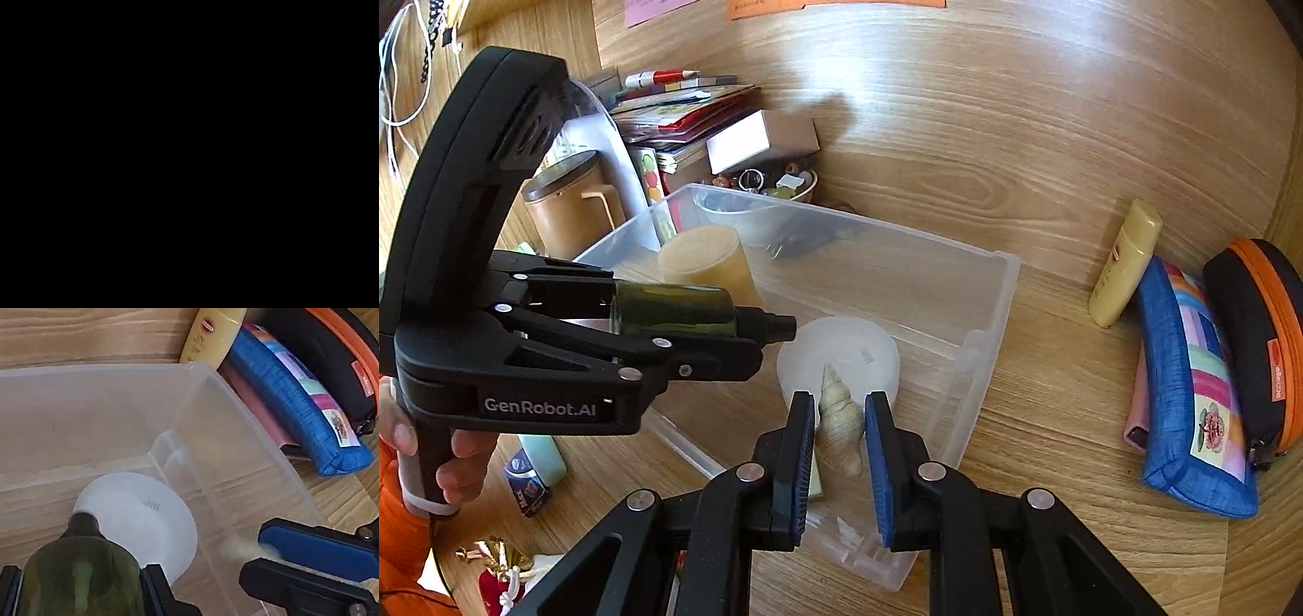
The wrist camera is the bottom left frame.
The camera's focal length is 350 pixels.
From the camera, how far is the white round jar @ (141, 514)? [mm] 171 millimeters
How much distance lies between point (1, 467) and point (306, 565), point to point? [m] 0.170 meters
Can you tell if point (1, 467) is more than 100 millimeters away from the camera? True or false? true
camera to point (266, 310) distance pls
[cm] 39.1 centimeters
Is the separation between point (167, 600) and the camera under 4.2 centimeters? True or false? false
